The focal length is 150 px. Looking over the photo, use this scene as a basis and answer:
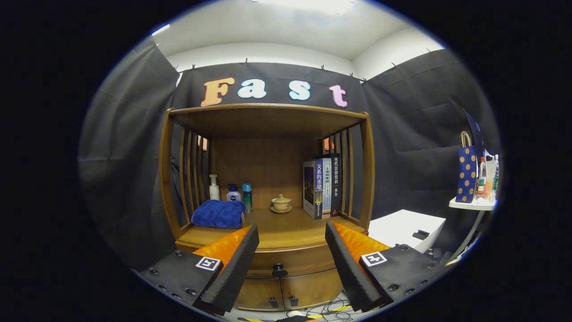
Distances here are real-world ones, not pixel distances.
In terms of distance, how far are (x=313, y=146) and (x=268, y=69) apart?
0.983 meters

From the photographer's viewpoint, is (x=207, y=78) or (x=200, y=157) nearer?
(x=200, y=157)

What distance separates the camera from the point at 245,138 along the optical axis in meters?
0.694

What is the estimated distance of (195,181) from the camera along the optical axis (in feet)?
1.609

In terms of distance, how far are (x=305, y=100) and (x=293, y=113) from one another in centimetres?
84.3

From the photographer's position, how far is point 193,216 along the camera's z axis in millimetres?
400

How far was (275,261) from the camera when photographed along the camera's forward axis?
32.6 centimetres

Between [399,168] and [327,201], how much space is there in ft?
3.343

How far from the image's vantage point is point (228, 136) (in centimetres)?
62.9

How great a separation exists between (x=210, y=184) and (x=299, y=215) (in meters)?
0.441

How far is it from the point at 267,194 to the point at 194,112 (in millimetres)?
534

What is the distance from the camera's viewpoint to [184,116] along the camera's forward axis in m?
0.326

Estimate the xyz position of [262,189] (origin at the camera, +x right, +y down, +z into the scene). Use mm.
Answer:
(-133, 128, 702)

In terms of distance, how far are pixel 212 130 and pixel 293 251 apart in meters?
0.560

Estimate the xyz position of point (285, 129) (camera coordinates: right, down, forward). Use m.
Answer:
(-0.017, -0.169, 0.557)

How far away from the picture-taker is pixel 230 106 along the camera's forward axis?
0.332 m

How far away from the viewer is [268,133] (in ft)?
2.045

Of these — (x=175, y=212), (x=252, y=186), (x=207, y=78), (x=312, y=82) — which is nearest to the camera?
(x=175, y=212)

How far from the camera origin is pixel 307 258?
0.340 meters

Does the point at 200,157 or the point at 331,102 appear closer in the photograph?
the point at 200,157

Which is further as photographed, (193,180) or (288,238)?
(193,180)

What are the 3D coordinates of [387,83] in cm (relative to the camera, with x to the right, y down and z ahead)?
(104.7, -101.4, 103.6)

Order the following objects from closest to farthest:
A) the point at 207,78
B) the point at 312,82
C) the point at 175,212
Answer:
the point at 175,212
the point at 207,78
the point at 312,82
